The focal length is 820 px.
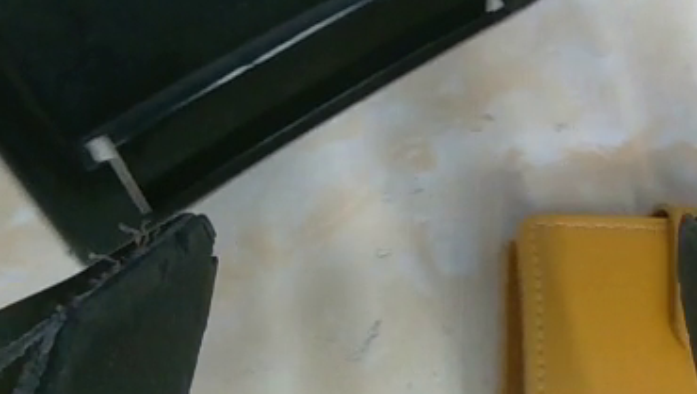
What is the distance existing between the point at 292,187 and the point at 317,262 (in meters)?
0.019

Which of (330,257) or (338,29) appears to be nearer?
(338,29)

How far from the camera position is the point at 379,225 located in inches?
8.17

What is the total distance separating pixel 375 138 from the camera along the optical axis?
209 mm

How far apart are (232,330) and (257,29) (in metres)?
0.073

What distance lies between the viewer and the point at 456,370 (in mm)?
210

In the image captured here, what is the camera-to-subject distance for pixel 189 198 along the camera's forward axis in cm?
17.3

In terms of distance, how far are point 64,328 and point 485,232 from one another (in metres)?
0.135

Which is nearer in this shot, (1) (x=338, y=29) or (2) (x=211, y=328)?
(1) (x=338, y=29)

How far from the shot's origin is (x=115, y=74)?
19.3cm

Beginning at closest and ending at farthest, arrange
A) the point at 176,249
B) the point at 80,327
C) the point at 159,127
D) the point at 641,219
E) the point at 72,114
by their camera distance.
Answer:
the point at 80,327, the point at 176,249, the point at 159,127, the point at 72,114, the point at 641,219

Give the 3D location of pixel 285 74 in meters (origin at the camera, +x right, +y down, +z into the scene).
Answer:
(-0.012, -0.025, 0.167)

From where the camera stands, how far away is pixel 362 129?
0.683 feet

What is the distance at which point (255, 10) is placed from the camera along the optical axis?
0.202 m

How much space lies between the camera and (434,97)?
21.4 centimetres

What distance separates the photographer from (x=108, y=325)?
109 millimetres

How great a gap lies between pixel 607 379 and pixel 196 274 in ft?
0.356

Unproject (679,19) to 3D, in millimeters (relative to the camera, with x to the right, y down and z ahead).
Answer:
(101, -54, 236)

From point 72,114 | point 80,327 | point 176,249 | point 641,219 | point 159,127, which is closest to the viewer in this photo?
point 80,327

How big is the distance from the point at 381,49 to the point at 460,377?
0.288ft

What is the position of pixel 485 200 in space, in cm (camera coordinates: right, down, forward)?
(3.7, 0.1, 21.5)

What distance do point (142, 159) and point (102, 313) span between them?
5.6 centimetres
